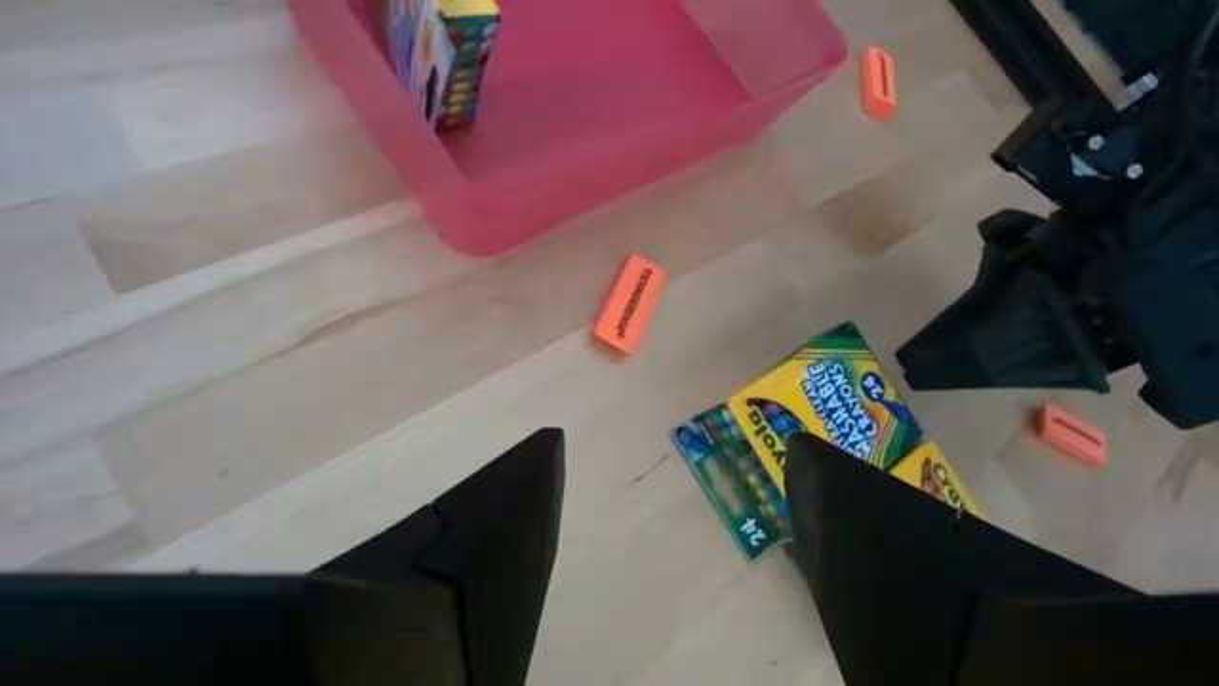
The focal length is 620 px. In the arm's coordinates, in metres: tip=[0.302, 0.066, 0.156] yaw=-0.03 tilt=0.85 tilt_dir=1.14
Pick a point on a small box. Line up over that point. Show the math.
Small box: at (442, 46)
Going straight down, the gripper lands at: (476, 549)
Error right in the picture ≈ -0.046 m
Error up in the picture ≈ 0.191 m
Picture right, in the arm's axes = (cos(yaw), sin(yaw)) = (cos(-0.03), sin(-0.03)) = (1.000, -0.030)
Picture up, in the arm's axes = (-sin(yaw), cos(yaw)) = (0.030, 1.000)
Move = error right × picture right + error up × picture up = -0.046 × (1.000, -0.030) + 0.191 × (0.030, 1.000) = (-0.040, 0.192) m
Goal = tip + move = (0.302, 0.066) + (-0.040, 0.192) = (0.262, 0.258) m
Distance to move = √((-0.040)² + 0.192²) = 0.196 m
Already lined up (within 0.02 m)? 0.196 ≥ 0.02, so no
